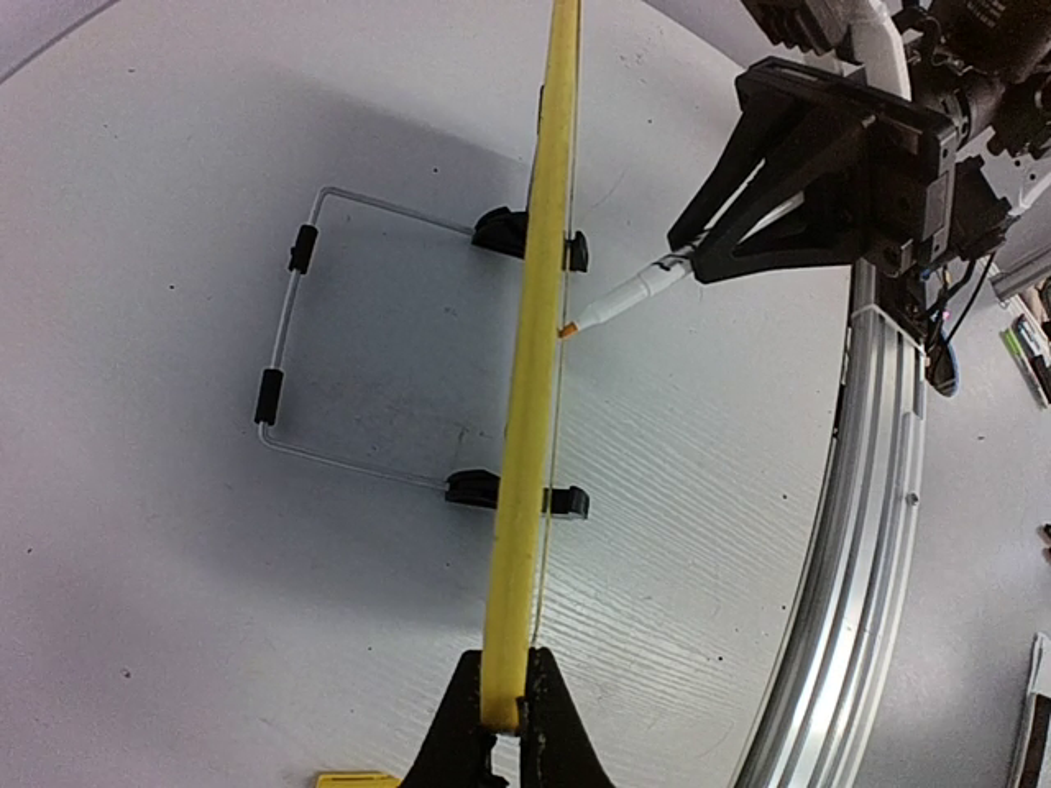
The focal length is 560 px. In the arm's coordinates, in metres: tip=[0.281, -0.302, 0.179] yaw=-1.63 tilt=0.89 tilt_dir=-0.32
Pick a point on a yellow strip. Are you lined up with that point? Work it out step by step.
Yellow strip: at (504, 647)
Where the gripper would land, going straight down: (400, 630)
Error right in the picture: about -0.012 m, ignoring height (the point only appears right of the landing spot because of the viewpoint)
Error up in the picture: about 0.006 m, ignoring height (the point only appears below the landing spot because of the viewpoint)
Picture right, in the arm's axes = (cos(yaw), sin(yaw)) = (cos(-1.63), sin(-1.63)) = (-0.059, -0.998)
Picture up, in the arm's axes = (-sin(yaw), cos(yaw)) = (0.998, -0.059)
Move = error right * picture right + error up * picture up = -0.012 * (-0.059, -0.998) + 0.006 * (0.998, -0.059) = (0.007, 0.012) m
Goal = tip + move = (0.281, -0.302) + (0.007, 0.012) = (0.288, -0.290) m
Distance to move = sqrt(0.007^2 + 0.012^2) = 0.014 m
Lined up (within 0.02 m)? 0.014 < 0.02, so yes
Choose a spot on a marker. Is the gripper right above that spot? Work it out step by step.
Marker: at (674, 266)
Where the gripper would land, going straight down: (400, 630)
Error right in the picture: about 0.073 m
Error up in the picture: about 0.127 m
Picture right, in the arm's axes = (cos(yaw), sin(yaw)) = (cos(-1.63), sin(-1.63)) = (-0.059, -0.998)
Picture up, in the arm's axes = (-sin(yaw), cos(yaw)) = (0.998, -0.059)
Move = error right * picture right + error up * picture up = 0.073 * (-0.059, -0.998) + 0.127 * (0.998, -0.059) = (0.122, -0.080) m
Goal = tip + move = (0.281, -0.302) + (0.122, -0.080) = (0.403, -0.382) m
Distance to move = sqrt(0.122^2 + (-0.080)^2) = 0.146 m
Lined up (within 0.02 m)? 0.146 >= 0.02, so no
